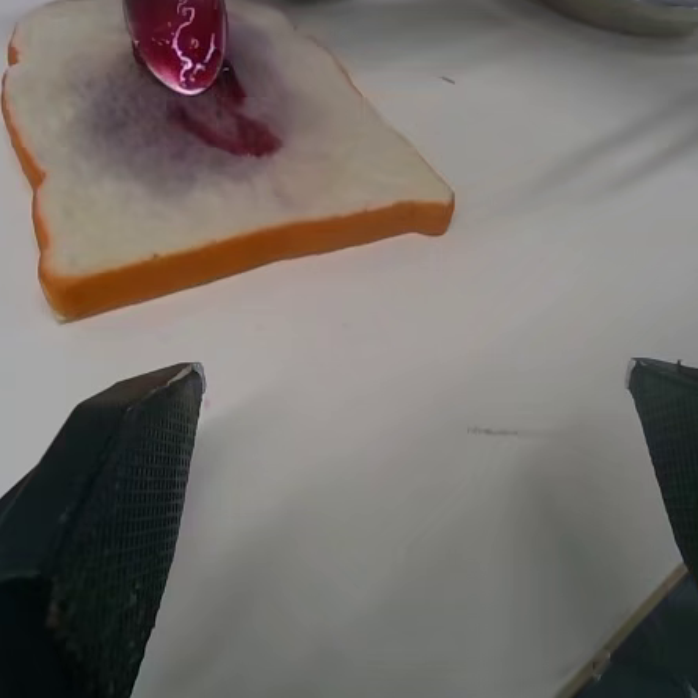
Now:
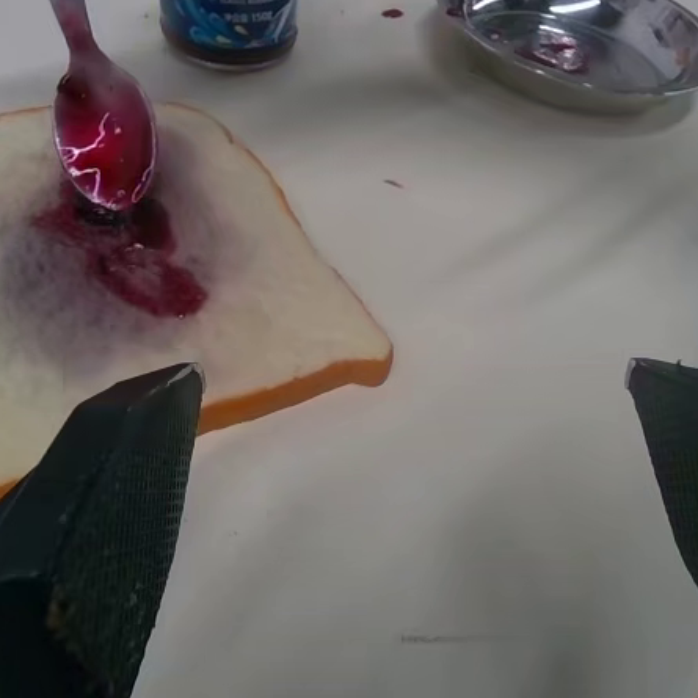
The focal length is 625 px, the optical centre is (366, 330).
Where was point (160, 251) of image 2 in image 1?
[235, 107]
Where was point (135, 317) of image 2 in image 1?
[216, 154]
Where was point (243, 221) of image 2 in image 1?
[311, 90]
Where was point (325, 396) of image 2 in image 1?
[390, 238]
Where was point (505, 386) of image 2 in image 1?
[560, 242]
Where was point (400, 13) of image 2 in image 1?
out of view
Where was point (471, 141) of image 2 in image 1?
[520, 50]
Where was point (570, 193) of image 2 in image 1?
[616, 97]
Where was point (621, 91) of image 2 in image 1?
[668, 6]
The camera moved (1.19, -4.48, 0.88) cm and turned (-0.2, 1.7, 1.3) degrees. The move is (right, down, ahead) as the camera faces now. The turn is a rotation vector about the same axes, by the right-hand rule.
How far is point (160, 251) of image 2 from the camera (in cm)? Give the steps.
Match in image 1: (235, 107)
Lens distortion: small
Corrected for the turn = (235, 107) rotated by (0.2, -1.7, -1.3) degrees = (210, 106)
Disparity in y = 106 - 251 = -145 px
Pixels from centre = 106 - 330 = -224 px
Depth = (focal length * move down - pixels from centre * move ahead) / disparity = (625 * (-4.48) - (-224) * 0.88) / (-145) = (-2800 - (-197.12)) / (-145) = -2602.88 / (-145) = 18.0 cm
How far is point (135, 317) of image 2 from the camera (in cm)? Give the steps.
Match in image 1: (216, 154)
Lens distortion: small
Corrected for the turn = (216, 154) rotated by (0.2, -1.7, -1.3) degrees = (192, 154)
Disparity in y = 154 - 317 = -163 px
Pixels from centre = 154 - 330 = -176 px
Depth = (focal length * move down - pixels from centre * move ahead) / disparity = (625 * (-4.48) - (-176) * 0.88) / (-163) = (-2800 - (-154.88)) / (-163) = -2645.12 / (-163) = 16.2 cm
